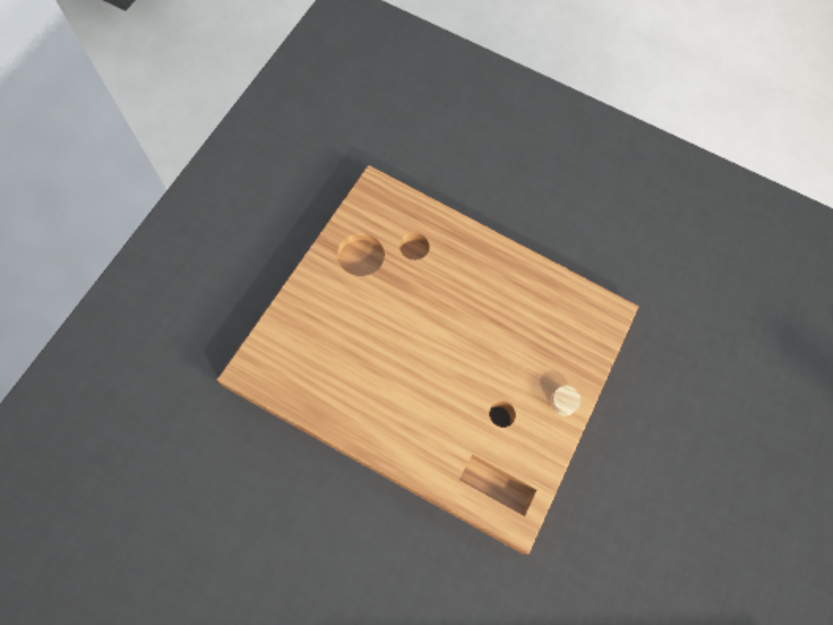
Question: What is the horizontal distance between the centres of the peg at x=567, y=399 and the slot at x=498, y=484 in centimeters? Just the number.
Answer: 5.4

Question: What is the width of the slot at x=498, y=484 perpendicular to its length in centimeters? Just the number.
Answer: 1.4

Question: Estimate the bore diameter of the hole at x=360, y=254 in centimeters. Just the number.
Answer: 2.5

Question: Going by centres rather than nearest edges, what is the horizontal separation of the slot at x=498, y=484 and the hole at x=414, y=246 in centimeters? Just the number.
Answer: 13.3

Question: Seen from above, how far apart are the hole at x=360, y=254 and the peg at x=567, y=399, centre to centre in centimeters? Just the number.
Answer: 13.2

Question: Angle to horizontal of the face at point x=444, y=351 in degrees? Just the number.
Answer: 0

